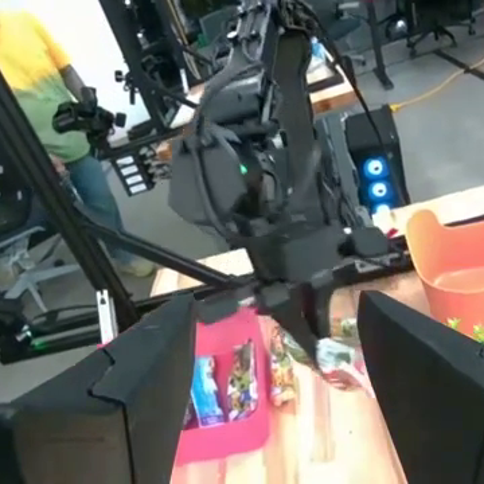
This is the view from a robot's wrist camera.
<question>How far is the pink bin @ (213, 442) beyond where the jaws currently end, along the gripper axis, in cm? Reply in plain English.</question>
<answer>The forward offset of the pink bin @ (213, 442) from the gripper's fingertips along the gripper's axis is 28.8 centimetres.</answer>
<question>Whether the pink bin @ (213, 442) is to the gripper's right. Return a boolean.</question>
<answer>False</answer>
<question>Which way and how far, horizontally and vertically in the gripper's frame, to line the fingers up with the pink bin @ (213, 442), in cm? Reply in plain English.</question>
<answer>Aligning the claw with the pink bin @ (213, 442) in the gripper frame takes 4.8 centimetres left and 33.9 centimetres down.</answer>
